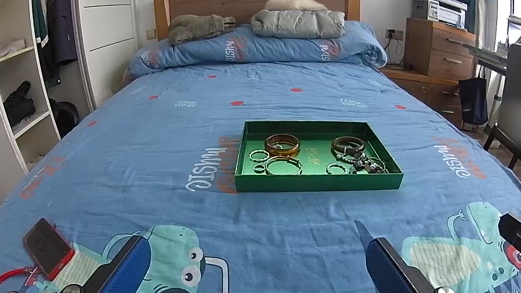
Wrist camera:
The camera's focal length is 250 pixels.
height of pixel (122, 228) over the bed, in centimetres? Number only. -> 0.0
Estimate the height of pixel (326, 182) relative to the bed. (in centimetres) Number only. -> 2.1
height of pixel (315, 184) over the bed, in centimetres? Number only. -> 1.7
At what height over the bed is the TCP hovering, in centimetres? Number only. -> 18.6
